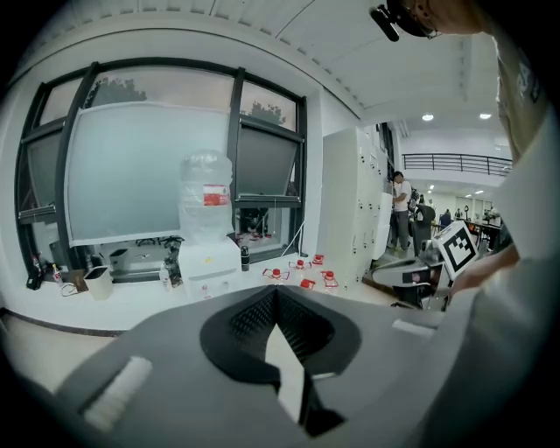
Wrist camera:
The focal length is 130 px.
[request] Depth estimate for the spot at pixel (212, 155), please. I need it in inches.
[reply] roughly 20.6 inches
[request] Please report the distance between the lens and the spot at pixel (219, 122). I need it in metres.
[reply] roughly 1.017 metres
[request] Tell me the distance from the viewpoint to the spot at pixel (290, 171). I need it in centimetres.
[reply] roughly 157.9 centimetres
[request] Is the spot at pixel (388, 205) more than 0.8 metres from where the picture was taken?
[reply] yes
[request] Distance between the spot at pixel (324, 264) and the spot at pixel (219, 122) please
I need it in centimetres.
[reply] roughly 179.5 centimetres
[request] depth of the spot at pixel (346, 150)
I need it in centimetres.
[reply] roughly 111.1 centimetres
